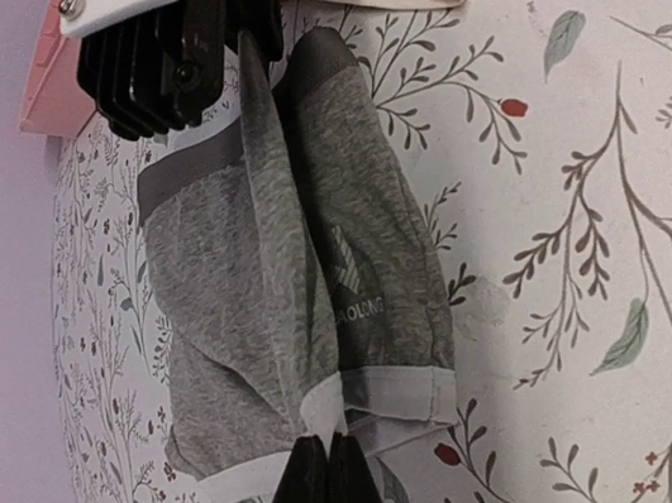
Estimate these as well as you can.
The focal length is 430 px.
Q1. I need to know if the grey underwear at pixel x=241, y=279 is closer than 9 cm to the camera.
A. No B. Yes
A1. A.

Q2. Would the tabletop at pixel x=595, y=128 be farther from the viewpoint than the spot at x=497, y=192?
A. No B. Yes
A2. A.

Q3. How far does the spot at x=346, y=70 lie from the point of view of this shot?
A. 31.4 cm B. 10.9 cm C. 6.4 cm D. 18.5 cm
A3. D.

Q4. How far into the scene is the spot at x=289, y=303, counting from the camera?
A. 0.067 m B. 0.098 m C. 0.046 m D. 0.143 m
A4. D.

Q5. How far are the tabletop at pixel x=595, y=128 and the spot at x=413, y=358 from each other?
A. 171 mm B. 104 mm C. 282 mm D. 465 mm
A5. B.

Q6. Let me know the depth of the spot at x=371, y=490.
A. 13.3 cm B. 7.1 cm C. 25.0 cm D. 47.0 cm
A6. B.

